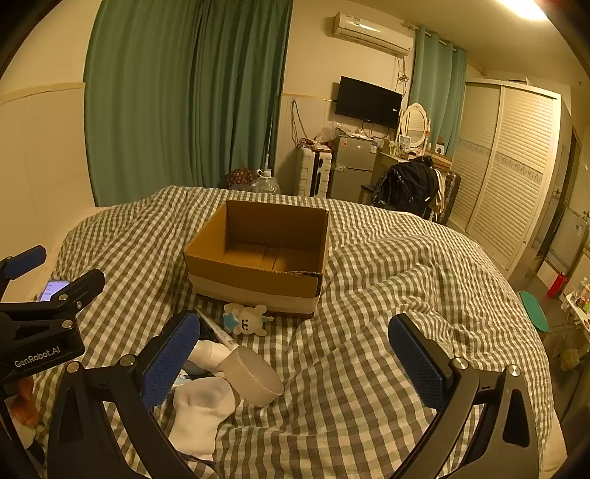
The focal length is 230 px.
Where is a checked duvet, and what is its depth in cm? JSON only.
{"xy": [406, 280], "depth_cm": 39.0}
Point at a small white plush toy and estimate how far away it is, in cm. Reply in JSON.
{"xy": [247, 320], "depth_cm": 32.5}
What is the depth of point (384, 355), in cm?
22.7
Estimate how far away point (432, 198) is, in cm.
132.1
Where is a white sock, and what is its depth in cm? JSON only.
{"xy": [201, 413], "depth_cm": 18.6}
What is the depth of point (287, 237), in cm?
49.2
